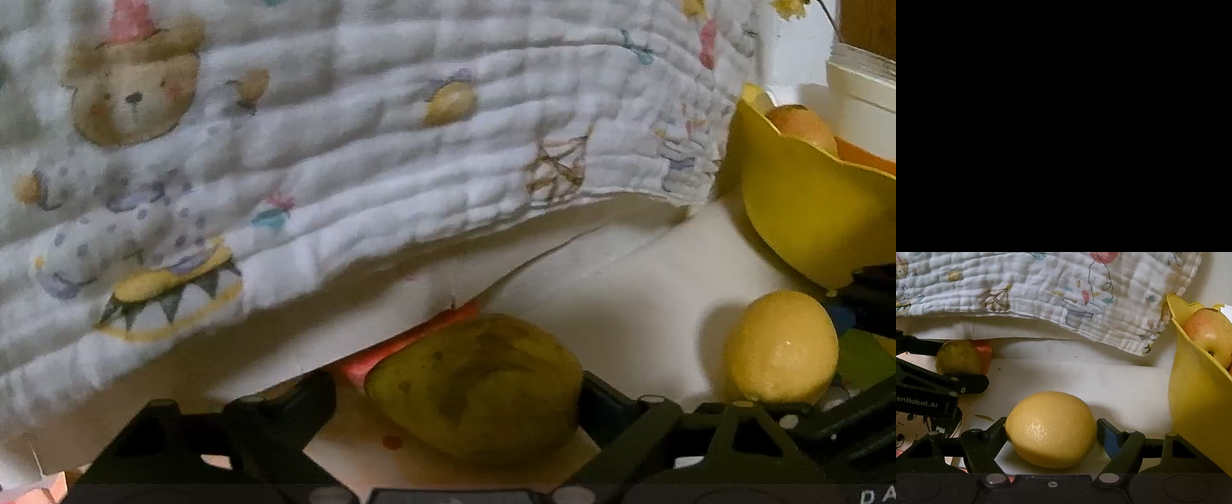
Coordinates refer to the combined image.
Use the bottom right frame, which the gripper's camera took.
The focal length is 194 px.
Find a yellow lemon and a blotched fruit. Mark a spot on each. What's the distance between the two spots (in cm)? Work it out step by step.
Yellow lemon: at (1053, 429), depth ≈ 10.3 cm
Blotched fruit: at (957, 356), depth ≈ 17.0 cm
Gap in the image plane ≈ 10.5 cm
Depth gap = 17.0 - 10.3 = 6.7 cm
Total distance = √(gap in the image plane² + depth gap²) = √(10.5² + 6.7²) = 12.5 cm
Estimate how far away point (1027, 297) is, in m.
0.161
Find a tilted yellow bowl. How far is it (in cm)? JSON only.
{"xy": [1205, 404], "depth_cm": 9.2}
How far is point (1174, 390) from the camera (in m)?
0.142
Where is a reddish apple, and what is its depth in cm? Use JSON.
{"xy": [1210, 338], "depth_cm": 10.7}
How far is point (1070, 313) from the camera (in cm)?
16.5
